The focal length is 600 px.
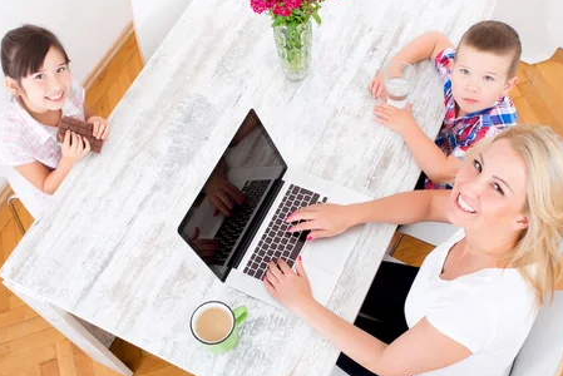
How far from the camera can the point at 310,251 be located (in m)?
1.53

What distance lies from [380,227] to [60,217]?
0.87 metres

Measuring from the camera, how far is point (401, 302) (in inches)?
69.3

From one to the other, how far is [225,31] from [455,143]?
81 cm

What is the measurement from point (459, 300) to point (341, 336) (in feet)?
0.91

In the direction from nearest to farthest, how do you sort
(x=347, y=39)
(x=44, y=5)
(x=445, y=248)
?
1. (x=445, y=248)
2. (x=347, y=39)
3. (x=44, y=5)

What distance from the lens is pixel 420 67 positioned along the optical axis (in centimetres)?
182

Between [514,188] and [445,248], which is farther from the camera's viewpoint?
[445,248]

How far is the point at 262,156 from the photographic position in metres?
1.58

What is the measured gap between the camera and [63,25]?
2723 mm

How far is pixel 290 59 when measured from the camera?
172 centimetres

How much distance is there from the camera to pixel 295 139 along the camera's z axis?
1.71m

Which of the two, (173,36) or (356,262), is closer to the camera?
(356,262)

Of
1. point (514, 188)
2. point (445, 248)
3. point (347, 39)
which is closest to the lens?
point (514, 188)

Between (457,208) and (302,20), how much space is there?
629 millimetres

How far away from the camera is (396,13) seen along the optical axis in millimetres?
1931

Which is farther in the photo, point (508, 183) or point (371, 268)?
point (371, 268)

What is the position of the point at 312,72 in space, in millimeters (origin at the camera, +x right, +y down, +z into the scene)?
(96, -355, 1833)

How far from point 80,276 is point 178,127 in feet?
1.66

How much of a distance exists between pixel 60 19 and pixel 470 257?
7.06ft

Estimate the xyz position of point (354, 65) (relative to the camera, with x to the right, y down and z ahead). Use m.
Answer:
(0.22, -0.37, 1.83)

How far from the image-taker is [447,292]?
4.45 ft

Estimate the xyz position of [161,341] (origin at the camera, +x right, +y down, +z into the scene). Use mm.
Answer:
(-290, 369, 1433)
